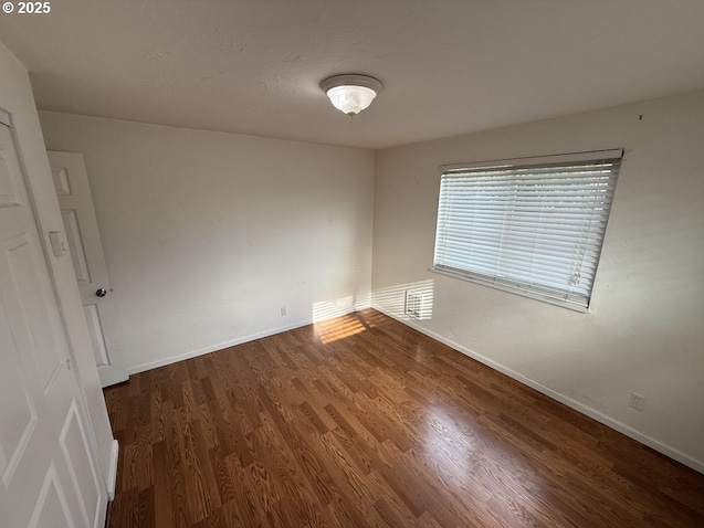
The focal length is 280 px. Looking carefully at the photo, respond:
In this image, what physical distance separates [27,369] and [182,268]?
6.06 ft

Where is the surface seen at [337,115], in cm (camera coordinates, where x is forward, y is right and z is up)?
(199, -11, 107)

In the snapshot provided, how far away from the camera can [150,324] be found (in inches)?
102

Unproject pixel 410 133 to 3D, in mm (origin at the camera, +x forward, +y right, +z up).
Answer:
(2558, 537, 1209)

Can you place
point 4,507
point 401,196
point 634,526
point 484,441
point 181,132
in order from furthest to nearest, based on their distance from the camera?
1. point 401,196
2. point 181,132
3. point 484,441
4. point 634,526
5. point 4,507

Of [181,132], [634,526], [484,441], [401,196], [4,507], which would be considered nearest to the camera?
[4,507]

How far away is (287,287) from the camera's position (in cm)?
331

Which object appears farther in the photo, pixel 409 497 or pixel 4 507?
pixel 409 497

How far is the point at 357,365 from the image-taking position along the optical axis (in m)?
2.74

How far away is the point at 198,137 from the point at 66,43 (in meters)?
1.49

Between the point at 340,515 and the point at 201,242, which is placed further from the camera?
the point at 201,242

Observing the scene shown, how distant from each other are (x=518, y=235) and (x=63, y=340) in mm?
3012

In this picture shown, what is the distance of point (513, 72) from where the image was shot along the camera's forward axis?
4.25 feet

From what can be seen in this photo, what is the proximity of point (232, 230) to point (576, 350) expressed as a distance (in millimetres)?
3162

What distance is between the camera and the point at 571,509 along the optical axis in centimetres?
147

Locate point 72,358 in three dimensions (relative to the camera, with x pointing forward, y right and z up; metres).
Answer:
(1.29, -1.31, -0.44)

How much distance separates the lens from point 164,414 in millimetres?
2093

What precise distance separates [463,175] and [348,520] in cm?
277

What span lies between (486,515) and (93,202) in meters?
3.33

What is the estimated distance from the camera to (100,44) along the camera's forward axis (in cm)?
106

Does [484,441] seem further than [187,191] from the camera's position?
No

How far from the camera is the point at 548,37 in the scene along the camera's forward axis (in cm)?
100

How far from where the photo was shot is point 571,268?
6.88ft
